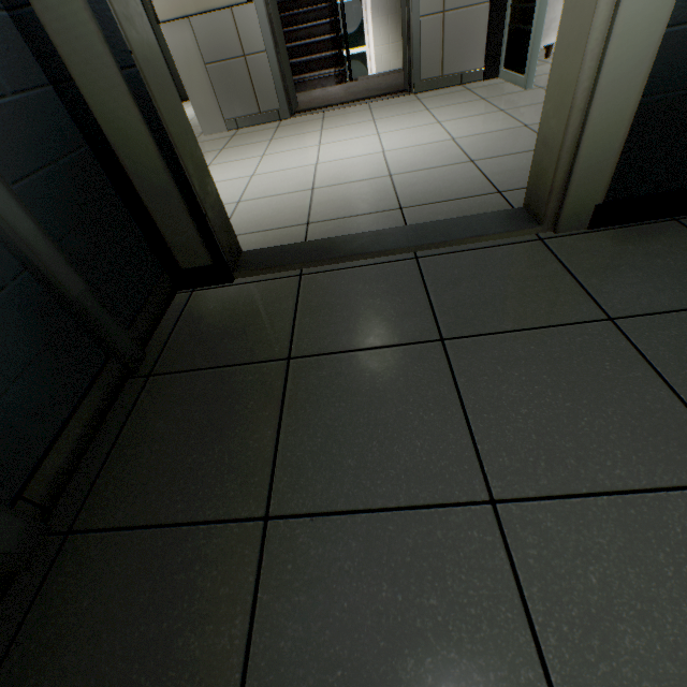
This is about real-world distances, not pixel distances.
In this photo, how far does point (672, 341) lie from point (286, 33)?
6.75 metres

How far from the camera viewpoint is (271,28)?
136 inches

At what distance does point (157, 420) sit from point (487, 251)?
4.43ft

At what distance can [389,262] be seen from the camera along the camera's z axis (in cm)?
146

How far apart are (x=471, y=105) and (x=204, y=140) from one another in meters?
2.81

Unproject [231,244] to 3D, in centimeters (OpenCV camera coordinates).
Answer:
(-51, -45, 156)

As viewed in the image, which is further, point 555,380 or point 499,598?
point 555,380

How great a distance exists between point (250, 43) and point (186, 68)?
72 cm

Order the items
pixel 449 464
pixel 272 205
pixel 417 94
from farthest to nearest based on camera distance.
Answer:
pixel 417 94, pixel 272 205, pixel 449 464

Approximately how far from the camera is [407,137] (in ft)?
8.75

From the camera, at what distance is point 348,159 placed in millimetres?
2529

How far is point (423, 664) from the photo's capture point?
0.57m

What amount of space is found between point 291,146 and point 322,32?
3835 millimetres

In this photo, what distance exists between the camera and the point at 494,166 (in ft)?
6.55

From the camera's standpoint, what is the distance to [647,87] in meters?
1.08

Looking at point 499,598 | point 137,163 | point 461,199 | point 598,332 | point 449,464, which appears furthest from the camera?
point 461,199

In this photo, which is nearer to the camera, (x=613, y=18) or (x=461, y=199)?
(x=613, y=18)

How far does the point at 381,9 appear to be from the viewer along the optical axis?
25.4 feet

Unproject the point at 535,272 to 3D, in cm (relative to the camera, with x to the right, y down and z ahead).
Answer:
(70, -26, 125)

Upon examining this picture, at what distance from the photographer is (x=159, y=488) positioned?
88 centimetres

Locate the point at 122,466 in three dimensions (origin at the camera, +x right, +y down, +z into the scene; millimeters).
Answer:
(-609, 339, 948)

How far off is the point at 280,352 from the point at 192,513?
0.53 meters
